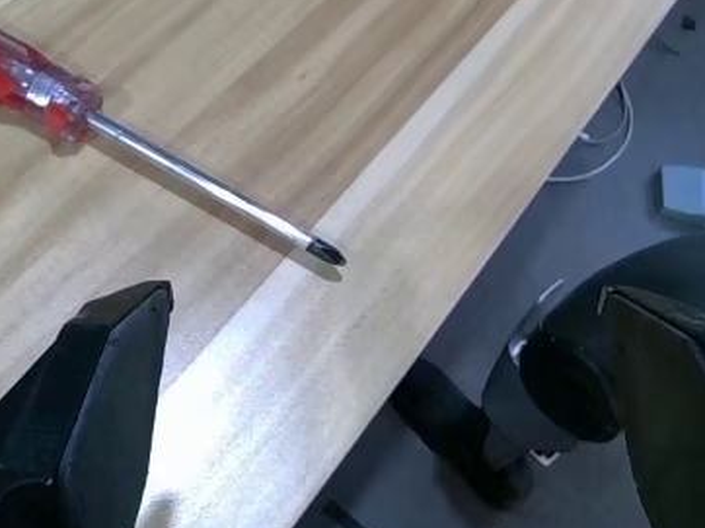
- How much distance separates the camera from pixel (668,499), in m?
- about 0.101m
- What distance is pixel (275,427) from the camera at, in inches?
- about 8.9in
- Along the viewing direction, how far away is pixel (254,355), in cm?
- about 23.5cm
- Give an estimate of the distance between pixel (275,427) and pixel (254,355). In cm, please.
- about 2.3cm
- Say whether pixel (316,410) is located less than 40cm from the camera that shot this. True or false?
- true
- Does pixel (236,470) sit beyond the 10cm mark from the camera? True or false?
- true
